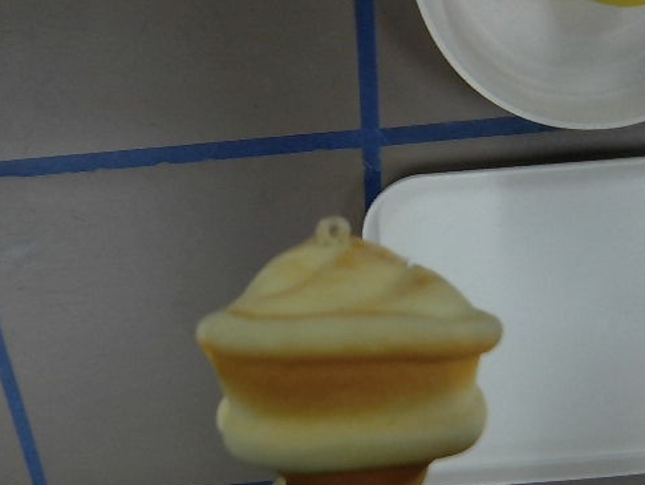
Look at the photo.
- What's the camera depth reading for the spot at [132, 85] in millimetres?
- 324 millimeters
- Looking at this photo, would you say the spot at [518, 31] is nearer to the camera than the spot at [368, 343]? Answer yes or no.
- no
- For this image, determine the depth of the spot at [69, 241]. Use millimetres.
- 354 millimeters
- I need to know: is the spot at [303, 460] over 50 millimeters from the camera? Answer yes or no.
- yes
